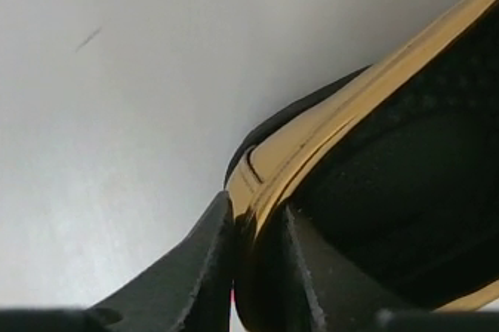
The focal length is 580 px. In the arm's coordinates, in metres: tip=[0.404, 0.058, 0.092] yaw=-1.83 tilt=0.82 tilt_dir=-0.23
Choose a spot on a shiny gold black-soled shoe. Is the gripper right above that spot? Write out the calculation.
Shiny gold black-soled shoe: pixel (464, 165)
Going straight down, the gripper lands at: (254, 207)
Gap right in the image: about 0.072 m
Gap up in the image: about 0.003 m
Image right, in the arm's axes = (cos(yaw), sin(yaw)) = (cos(-1.83), sin(-1.83)) = (-0.256, -0.967)
Image up, in the arm's axes = (-sin(yaw), cos(yaw)) = (0.967, -0.256)
Move = gap right * image right + gap up * image up = 0.072 * (-0.256, -0.967) + 0.003 * (0.967, -0.256) = (-0.016, -0.070) m
Target = tip + move = (0.404, 0.058) + (-0.016, -0.070) = (0.388, -0.012) m
Distance to move = sqrt((-0.016)^2 + (-0.070)^2) = 0.072 m
Lined up (within 0.02 m)? 0.072 >= 0.02, so no
